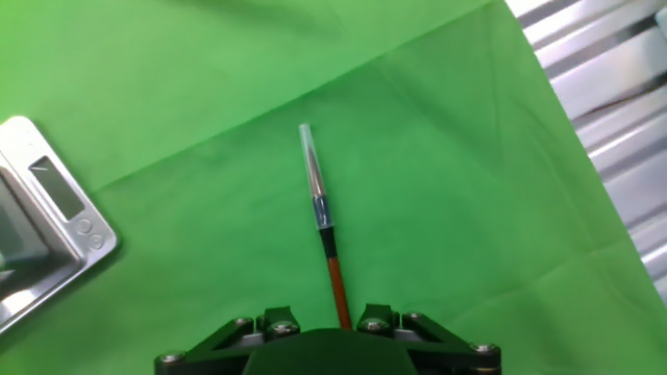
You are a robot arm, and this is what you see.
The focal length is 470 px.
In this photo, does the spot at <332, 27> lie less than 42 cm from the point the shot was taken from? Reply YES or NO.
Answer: YES
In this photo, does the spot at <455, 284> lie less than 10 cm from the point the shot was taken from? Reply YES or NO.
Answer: NO
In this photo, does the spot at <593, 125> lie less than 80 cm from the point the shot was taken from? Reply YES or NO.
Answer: YES
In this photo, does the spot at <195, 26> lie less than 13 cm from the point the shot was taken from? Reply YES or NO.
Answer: NO
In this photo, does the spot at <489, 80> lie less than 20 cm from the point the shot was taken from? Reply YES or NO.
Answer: NO
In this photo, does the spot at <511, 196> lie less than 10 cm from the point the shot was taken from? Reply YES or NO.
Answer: NO
